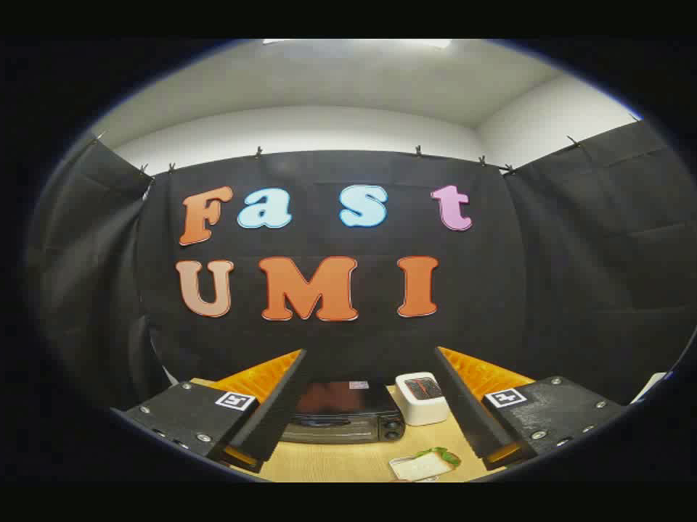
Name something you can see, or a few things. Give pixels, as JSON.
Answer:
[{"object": "toaster oven", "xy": [343, 416]}, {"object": "wooden table", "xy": [336, 464]}, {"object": "food", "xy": [427, 462]}, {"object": "small white box", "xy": [422, 405]}]

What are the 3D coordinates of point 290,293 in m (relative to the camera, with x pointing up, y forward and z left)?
(-0.132, 0.855, 0.235)

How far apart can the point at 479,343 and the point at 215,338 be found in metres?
1.268

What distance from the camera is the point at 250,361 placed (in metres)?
0.827

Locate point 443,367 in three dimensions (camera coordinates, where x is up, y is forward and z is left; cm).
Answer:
(-6.7, 11.1, -6.2)

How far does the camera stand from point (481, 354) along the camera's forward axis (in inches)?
29.77

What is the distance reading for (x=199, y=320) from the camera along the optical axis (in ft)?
2.782

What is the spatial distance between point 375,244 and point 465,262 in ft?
1.374

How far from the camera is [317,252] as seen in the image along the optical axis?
0.865m

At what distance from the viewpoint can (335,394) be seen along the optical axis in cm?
42.2

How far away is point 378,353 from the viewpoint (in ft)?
2.616

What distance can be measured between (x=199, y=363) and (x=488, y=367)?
1.251 metres

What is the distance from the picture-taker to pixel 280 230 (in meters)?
0.887

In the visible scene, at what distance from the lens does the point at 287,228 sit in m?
0.887

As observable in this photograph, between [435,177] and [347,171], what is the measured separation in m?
0.423
